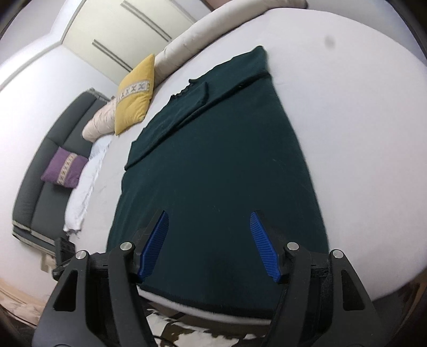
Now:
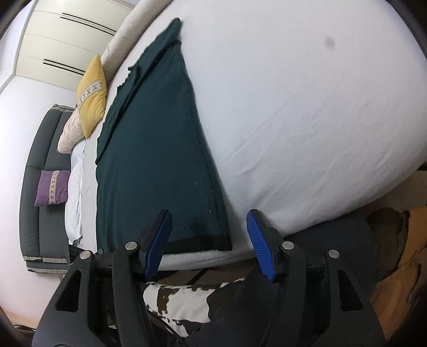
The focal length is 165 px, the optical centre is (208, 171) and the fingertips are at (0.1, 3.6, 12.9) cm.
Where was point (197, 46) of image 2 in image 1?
[299, 90]
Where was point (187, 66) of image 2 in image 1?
[286, 107]
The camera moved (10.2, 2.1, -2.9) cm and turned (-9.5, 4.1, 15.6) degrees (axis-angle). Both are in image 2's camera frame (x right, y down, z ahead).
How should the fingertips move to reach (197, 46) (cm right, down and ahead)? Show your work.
Same point in image 1: (299, 90)
Lens distortion: too large to triangulate
Estimated depth ≈ 21.7 cm
Right of the camera ≈ -1.8 cm
Down from the camera ≈ -20.9 cm
Offset = (right, down, depth) − fingertips = (-1.8, -20.9, 21.7) − (0.1, 3.6, 12.9) = (-1.9, -24.5, 8.8) cm
Between the fingers? no
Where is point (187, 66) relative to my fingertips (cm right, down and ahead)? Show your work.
Same point in image 1: (286, 107)
Lens distortion: too large to triangulate
Estimated depth ≈ 22.2 cm
Right of the camera ≈ -3.3 cm
Down from the camera ≈ -16.7 cm
Offset = (right, down, depth) − fingertips = (-3.3, -16.7, 22.2) − (0.1, 3.6, 12.9) = (-3.4, -20.3, 9.3) cm
Between the fingers? no
